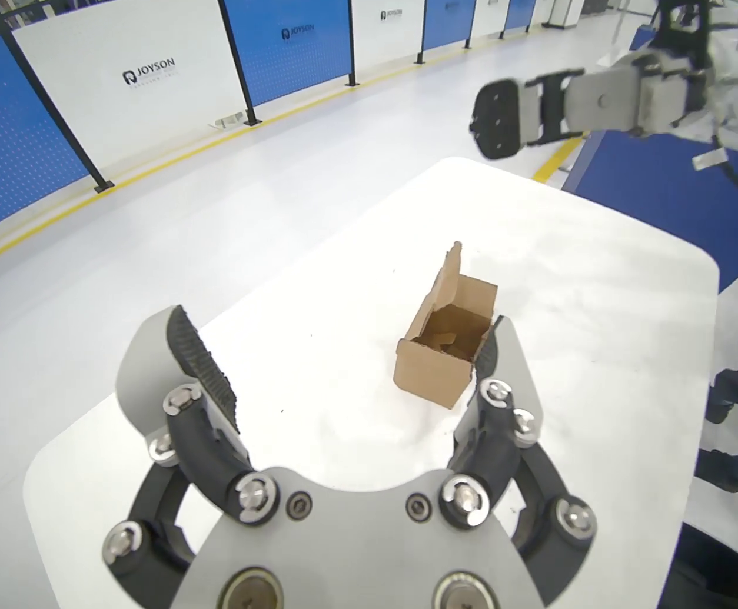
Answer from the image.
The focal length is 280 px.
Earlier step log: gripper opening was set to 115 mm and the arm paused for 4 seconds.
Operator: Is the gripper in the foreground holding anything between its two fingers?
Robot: No, its fingers are wide open and it isn't holding anything.
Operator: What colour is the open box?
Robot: The open box is brown.
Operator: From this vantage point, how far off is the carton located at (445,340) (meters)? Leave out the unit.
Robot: 0.36
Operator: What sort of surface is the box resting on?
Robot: A white tabletop with rounded corners.
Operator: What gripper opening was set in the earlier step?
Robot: 115 mm
